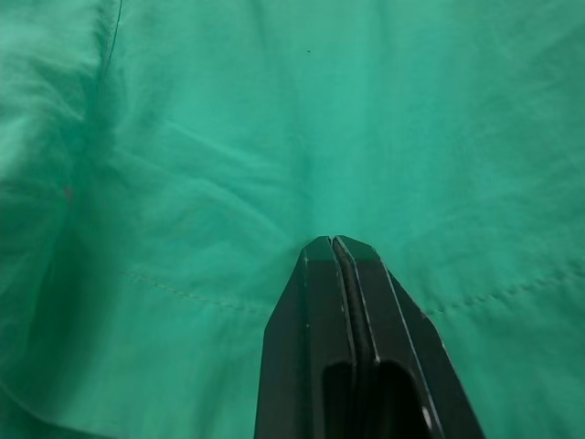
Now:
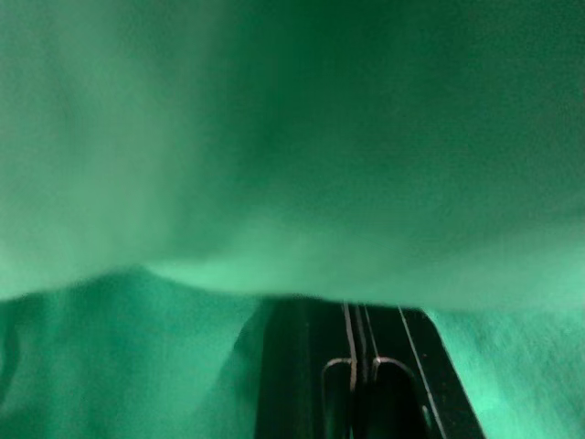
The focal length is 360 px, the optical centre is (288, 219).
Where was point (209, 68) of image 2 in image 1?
out of view
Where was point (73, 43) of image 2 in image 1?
out of view
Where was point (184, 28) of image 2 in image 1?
out of view
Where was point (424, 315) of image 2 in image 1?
on the gripper
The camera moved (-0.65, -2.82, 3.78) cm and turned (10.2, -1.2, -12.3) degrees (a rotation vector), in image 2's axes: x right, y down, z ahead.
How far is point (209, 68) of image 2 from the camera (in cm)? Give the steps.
Match in image 1: out of view, so can't triangulate
Depth: about 5.1 cm
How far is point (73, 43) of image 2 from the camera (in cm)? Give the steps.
Match in image 1: out of view, so can't triangulate
Depth: about 5.0 cm
